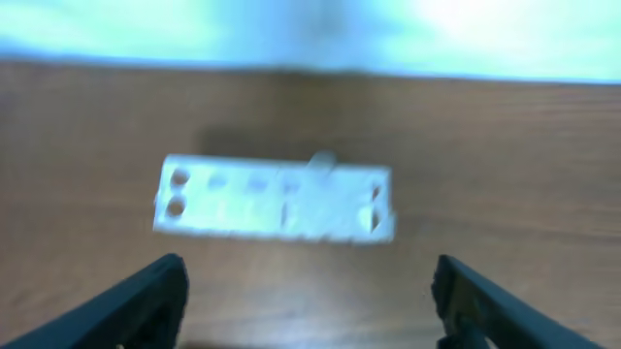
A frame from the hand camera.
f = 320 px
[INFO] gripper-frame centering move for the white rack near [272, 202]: left 3.1 cm; down 5.9 cm
